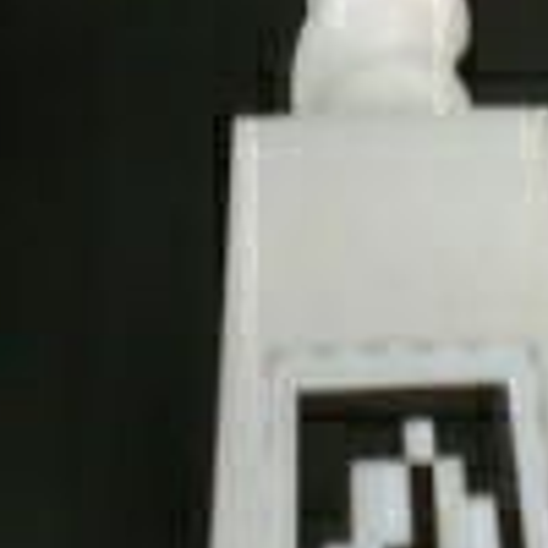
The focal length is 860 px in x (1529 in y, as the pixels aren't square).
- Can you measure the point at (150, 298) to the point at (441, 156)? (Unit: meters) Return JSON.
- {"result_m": 0.103}
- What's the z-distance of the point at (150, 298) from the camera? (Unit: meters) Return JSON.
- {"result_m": 0.181}
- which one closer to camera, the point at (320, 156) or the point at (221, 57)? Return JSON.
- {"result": "point at (320, 156)"}
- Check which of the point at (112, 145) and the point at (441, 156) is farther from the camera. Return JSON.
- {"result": "point at (112, 145)"}
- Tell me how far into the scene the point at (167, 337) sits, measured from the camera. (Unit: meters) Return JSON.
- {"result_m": 0.179}
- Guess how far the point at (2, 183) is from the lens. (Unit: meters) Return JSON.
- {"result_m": 0.188}
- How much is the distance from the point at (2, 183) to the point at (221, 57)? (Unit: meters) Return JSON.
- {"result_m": 0.048}
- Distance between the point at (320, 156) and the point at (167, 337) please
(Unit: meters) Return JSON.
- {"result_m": 0.095}
